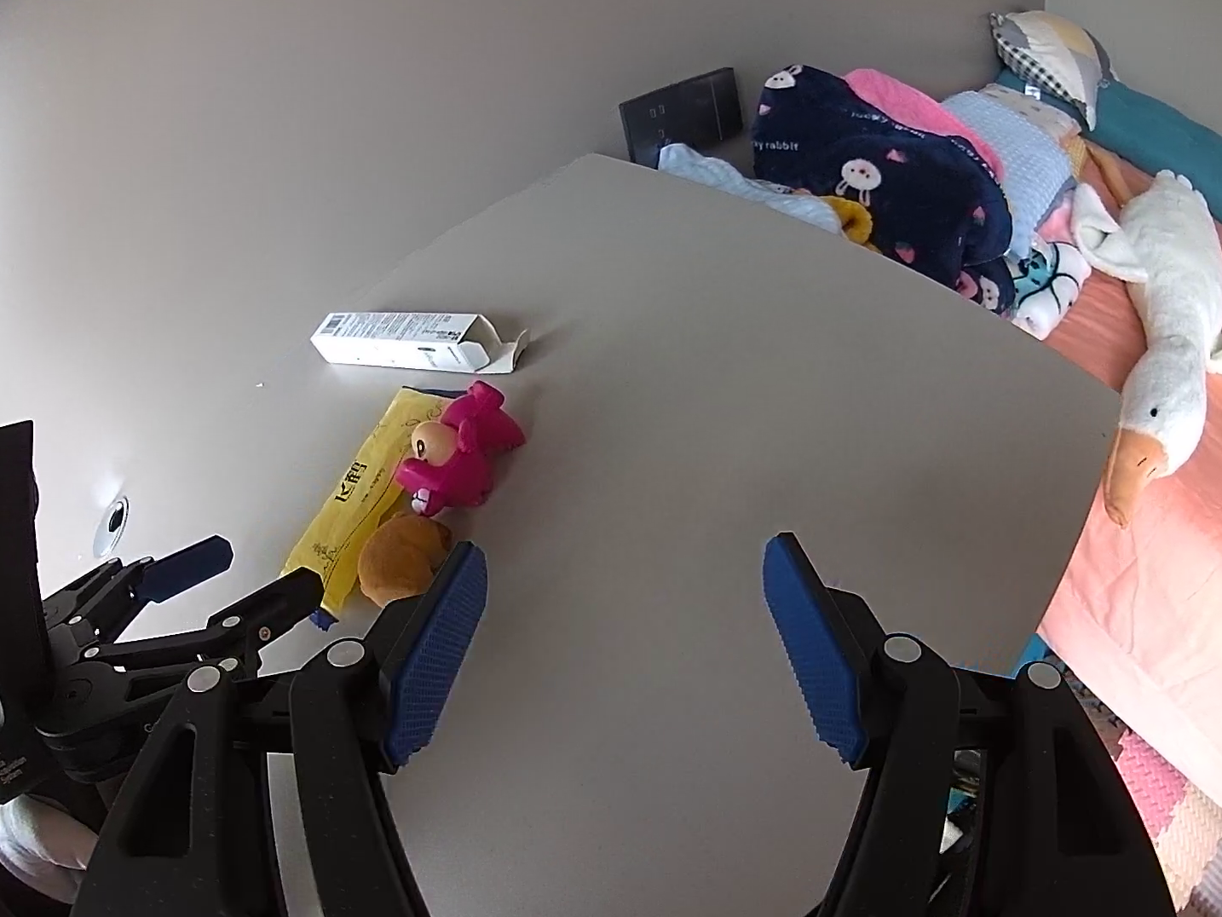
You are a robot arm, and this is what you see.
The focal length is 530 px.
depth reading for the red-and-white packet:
Red-and-white packet not visible
wrapper visible:
Yep
